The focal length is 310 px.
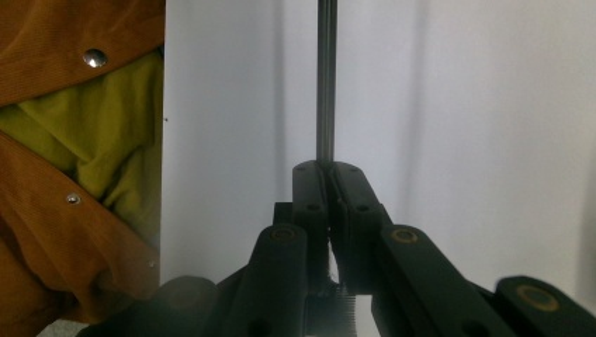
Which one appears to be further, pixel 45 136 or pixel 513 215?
pixel 45 136

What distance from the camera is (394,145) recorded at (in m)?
0.184

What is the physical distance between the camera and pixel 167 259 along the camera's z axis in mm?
201

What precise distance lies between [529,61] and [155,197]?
0.285m

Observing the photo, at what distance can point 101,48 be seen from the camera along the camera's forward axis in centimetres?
23.5

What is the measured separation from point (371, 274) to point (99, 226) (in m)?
0.252

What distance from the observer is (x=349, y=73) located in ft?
0.592

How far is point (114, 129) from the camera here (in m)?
0.236

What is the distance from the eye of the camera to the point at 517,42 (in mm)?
172

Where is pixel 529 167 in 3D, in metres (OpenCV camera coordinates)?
(0.138, 0.000, 0.180)

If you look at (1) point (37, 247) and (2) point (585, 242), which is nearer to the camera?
(2) point (585, 242)

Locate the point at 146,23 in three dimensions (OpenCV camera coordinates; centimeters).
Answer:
(-12.5, -12.0, 25.2)

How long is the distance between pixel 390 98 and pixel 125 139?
20.0cm

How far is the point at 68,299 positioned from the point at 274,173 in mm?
289

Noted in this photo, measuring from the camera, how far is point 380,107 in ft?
0.596

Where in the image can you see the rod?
(325, 77)

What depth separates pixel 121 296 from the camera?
12.92 inches

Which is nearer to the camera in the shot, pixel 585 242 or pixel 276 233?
pixel 276 233
